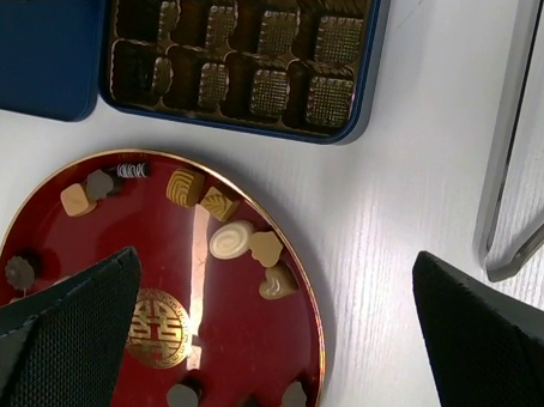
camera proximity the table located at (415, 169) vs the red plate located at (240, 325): The table
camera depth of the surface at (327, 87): 13.0 inches
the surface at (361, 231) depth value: 13.3 inches
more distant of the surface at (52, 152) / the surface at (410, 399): The surface at (52, 152)
